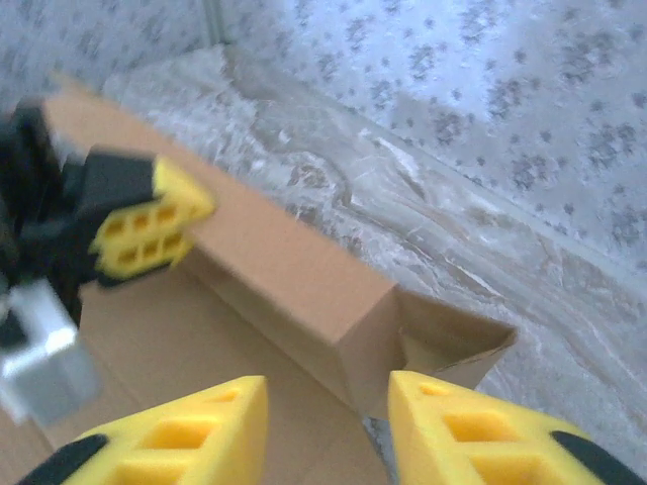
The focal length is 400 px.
- Guess how far the box @ x=268, y=298 is from the lens.
A) 34.4cm
B) 18.0cm
C) 65.7cm
D) 125.2cm
- B
- How far sideways must you move the gripper to be aligned with the box @ x=268, y=298?
A) left: 2.7cm
B) right: 2.7cm
- A
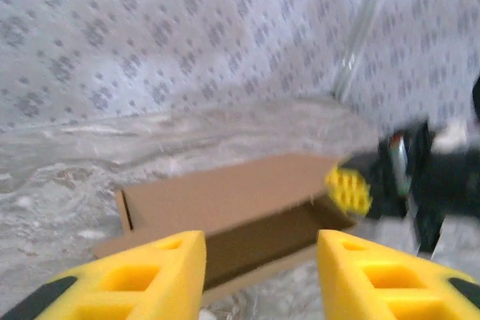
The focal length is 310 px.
- Guess how far the box @ x=260, y=209 is from the lens.
A) 14.3cm
B) 27.5cm
C) 52.9cm
- B
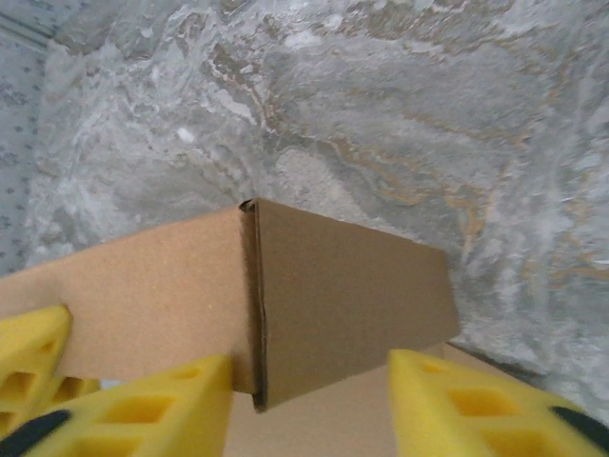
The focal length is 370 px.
- Guess how far the paper box @ x=307, y=295 is from the lens.
A) 10.8cm
B) 15.4cm
- A
